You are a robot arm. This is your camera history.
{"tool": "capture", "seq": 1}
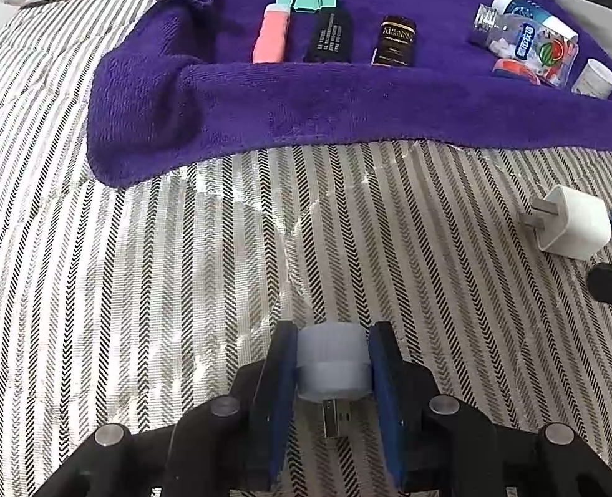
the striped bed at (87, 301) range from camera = 128 mm
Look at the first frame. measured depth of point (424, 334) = 133 mm
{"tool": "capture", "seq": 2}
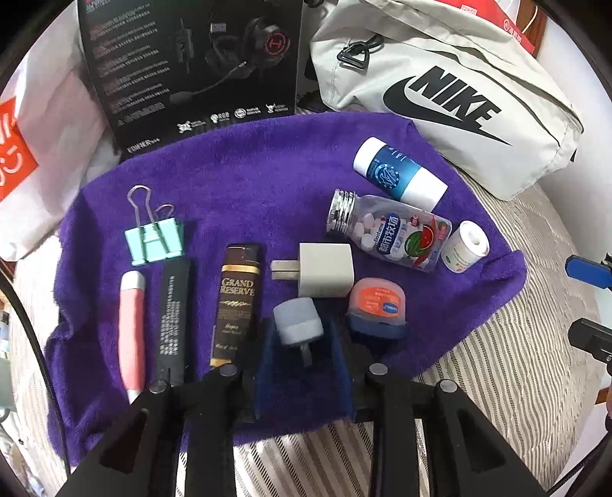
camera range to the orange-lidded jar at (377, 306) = 121 mm
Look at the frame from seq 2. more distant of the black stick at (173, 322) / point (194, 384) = the black stick at (173, 322)
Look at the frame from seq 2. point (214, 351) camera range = 114 mm
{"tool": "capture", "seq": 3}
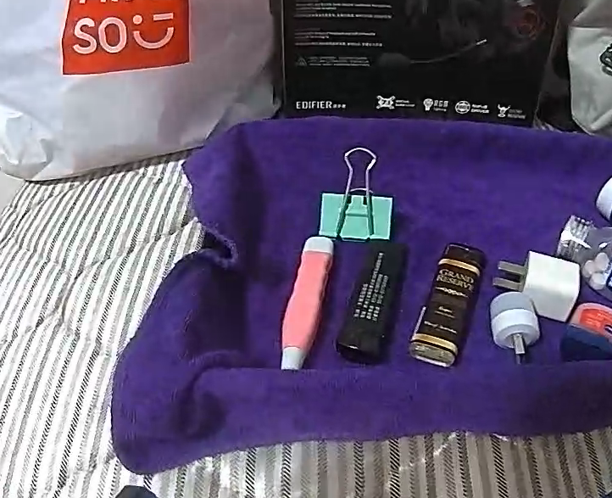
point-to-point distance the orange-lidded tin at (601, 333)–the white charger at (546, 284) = 38 mm
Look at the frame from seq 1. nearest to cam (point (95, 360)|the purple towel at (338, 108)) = point (95, 360)
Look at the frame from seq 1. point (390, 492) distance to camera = 103 mm
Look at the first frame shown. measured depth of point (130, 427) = 108 mm
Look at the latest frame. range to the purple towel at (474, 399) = 200 mm
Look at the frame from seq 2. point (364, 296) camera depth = 125 mm
